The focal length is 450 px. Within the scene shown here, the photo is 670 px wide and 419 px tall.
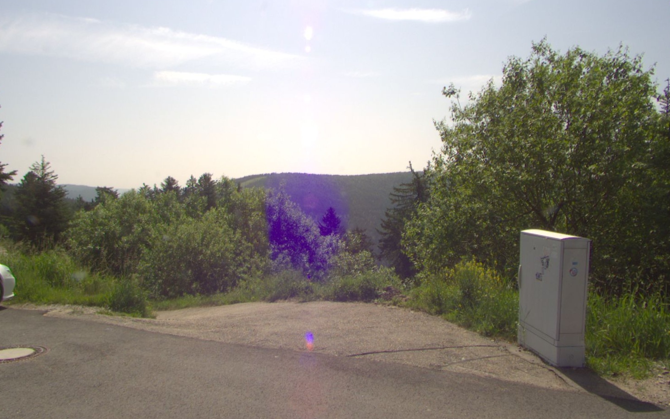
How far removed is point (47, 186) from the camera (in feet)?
88.9

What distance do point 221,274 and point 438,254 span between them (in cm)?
700

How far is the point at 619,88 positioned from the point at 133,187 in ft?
76.8

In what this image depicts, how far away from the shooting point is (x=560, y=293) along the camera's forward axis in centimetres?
478

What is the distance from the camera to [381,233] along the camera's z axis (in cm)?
5779

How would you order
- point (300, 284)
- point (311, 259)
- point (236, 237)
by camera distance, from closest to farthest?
point (300, 284)
point (236, 237)
point (311, 259)

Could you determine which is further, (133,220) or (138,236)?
(133,220)

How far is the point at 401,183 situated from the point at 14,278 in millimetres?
56558

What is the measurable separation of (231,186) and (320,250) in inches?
184

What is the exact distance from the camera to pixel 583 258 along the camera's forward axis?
4.78 meters

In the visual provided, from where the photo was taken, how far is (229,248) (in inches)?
591

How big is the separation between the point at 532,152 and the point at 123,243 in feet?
61.2

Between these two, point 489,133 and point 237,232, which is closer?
point 489,133

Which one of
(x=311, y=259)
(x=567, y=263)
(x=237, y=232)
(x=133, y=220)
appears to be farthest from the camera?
(x=133, y=220)

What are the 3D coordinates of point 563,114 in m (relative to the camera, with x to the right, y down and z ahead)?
(5.22, -2.10, 10.69)

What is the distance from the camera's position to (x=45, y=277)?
8.24 metres

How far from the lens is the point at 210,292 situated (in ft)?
51.7

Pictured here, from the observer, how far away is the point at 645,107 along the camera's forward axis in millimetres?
10229

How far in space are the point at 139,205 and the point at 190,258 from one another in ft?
32.0

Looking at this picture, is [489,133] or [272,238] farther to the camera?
[272,238]

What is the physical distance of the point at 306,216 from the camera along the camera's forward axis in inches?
751

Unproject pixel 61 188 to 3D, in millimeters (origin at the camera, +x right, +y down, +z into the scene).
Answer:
(-18069, -1338, 28440)

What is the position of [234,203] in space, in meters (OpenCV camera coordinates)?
(-4.18, -0.23, 18.26)
